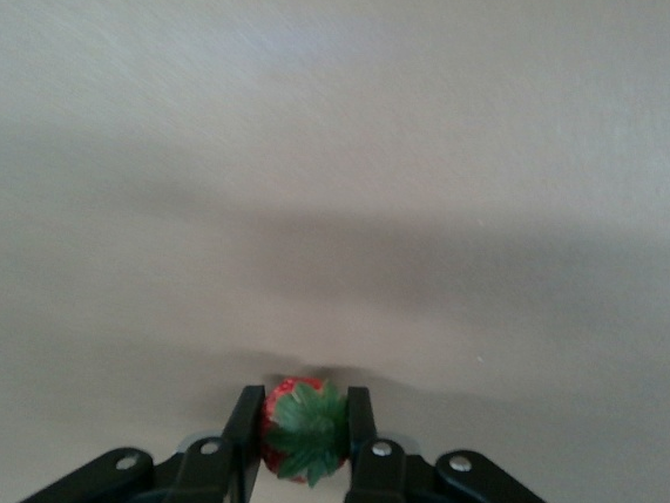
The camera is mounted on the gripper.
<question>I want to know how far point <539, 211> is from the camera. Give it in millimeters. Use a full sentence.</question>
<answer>In camera coordinates, point <539, 211> has a depth of 157 millimeters.</answer>
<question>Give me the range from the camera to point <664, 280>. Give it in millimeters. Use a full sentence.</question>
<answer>The camera is separated from point <664, 280> by 161 millimeters.</answer>
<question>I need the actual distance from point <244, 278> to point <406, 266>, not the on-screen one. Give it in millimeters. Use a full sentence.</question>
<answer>Point <244, 278> and point <406, 266> are 59 millimeters apart.</answer>
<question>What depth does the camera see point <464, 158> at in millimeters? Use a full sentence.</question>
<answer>Point <464, 158> has a depth from the camera of 154 millimeters.</answer>
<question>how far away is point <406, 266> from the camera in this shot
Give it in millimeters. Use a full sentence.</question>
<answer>The image puts point <406, 266> at a depth of 162 millimeters.</answer>
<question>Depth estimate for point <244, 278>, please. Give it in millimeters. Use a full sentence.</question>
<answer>From the lens, point <244, 278> is about 165 millimeters away.</answer>
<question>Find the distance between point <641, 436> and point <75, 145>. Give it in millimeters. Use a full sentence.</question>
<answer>A straight line from point <641, 436> to point <75, 145> would be 237 millimeters long.</answer>
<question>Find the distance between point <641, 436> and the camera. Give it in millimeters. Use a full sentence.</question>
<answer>The distance between the camera and point <641, 436> comes out to 175 millimeters.</answer>
